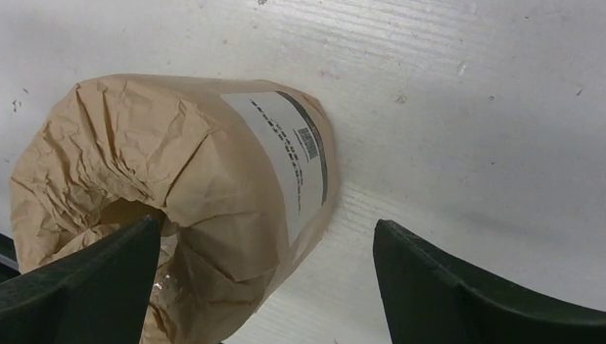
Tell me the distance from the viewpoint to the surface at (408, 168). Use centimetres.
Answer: 23.6 cm
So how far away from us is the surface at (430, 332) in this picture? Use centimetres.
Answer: 10.1 cm
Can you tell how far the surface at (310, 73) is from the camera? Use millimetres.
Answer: 237 mm
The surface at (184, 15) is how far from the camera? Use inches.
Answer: 9.8 in
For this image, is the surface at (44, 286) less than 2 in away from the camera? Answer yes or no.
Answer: No
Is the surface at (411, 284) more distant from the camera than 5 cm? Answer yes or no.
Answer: Yes
